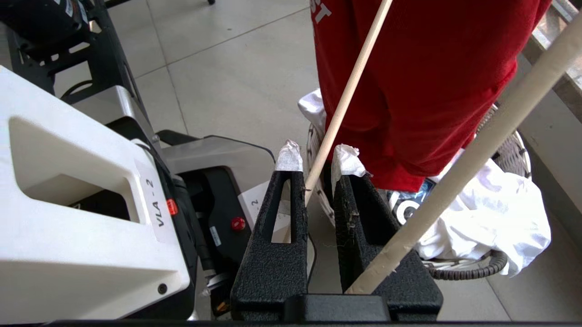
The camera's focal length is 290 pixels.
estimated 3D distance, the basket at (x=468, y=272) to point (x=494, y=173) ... 7.1 inches
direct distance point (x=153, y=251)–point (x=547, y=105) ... 34.1 inches
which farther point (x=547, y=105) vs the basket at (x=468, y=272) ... point (x=547, y=105)
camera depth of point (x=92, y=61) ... 16.7 inches
